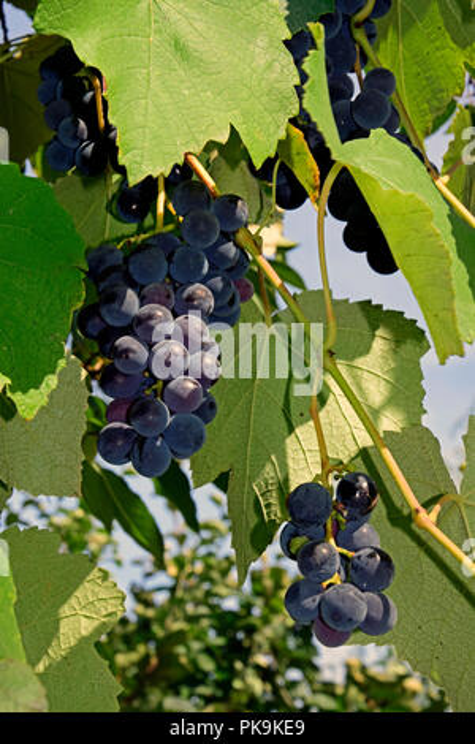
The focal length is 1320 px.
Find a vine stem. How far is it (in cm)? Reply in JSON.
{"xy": [323, 257], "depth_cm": 53.0}
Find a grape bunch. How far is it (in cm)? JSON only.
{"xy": [167, 328], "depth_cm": 50.6}
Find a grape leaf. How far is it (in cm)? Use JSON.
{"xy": [287, 425], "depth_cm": 58.6}
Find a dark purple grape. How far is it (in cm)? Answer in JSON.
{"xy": [371, 570], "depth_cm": 48.6}
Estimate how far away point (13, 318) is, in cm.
50.1
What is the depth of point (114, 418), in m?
0.515
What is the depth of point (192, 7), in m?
0.492
